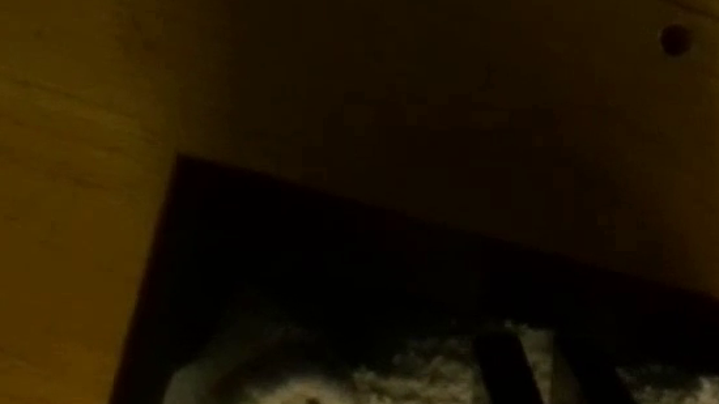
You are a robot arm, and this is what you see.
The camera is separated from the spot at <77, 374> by 25.9 centimeters.
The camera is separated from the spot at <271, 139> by 26.2 centimeters.
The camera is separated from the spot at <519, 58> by 26.4 centimeters.
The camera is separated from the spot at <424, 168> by 26.2 centimeters.
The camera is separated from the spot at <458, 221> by 26.2 centimeters.
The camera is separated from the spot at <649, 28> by 26.4 centimeters.
